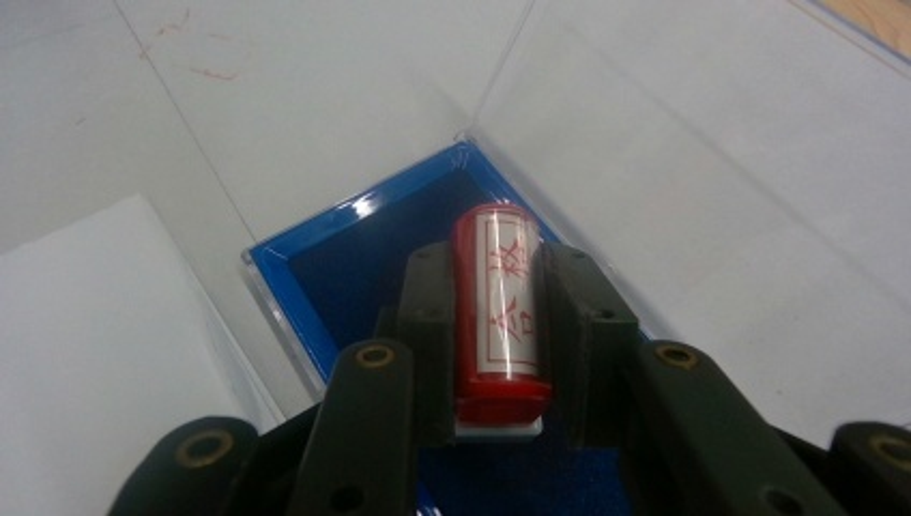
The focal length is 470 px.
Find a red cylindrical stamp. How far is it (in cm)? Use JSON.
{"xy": [501, 385], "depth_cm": 8.3}
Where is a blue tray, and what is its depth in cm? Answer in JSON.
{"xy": [327, 267], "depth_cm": 14.0}
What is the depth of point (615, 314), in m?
0.074
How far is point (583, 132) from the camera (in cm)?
19.4
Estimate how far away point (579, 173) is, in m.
0.184
